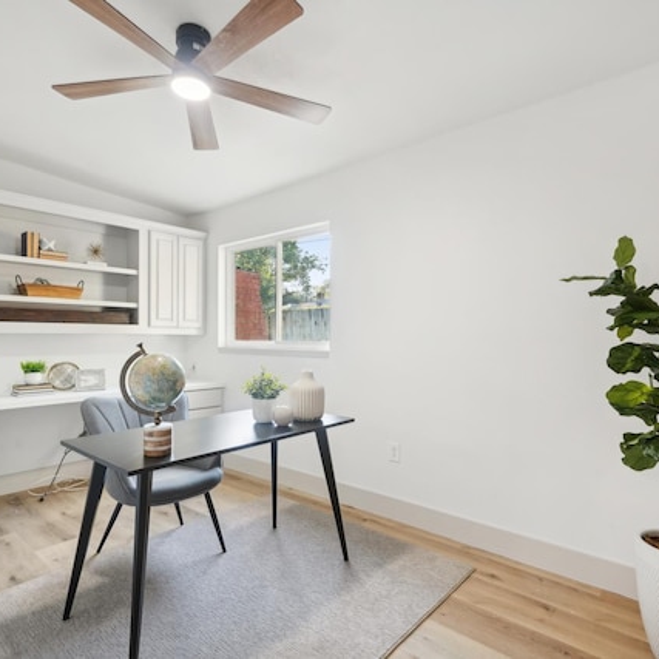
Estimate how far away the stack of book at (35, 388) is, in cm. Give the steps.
Edge pixels: (11, 390), (53, 387)
Actual size ≈ 30.7 cm
Size in the image = √((53 - 11)² + (390 - 387)²) = 42 px
Focal length ≈ 440 px
Distance = focal length × actual size / size in the image = 440 × 30.7 / 42 = 321.6 cm
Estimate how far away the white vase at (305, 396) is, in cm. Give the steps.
Edge pixels: (305, 370), (305, 421)
Actual size ≈ 27.2 cm
Size in the image = 421 - 370 = 51 px
Distance = focal length × actual size / size in the image = 440 × 27.2 / 51 = 234.7 cm
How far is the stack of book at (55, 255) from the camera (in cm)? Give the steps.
Edge pixels: (39, 254), (68, 256)
Actual size ≈ 22.9 cm
Size in the image = √((68 - 39)² + (256 - 254)²) = 29 px
Distance = focal length × actual size / size in the image = 440 × 22.9 / 29 = 347.4 cm
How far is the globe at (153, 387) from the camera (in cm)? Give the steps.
Edge pixels: (119, 383), (186, 383)
Actual size ≈ 26.2 cm
Size in the image = 186 - 119 = 67 px
Distance = focal length × actual size / size in the image = 440 × 26.2 / 67 = 172.1 cm
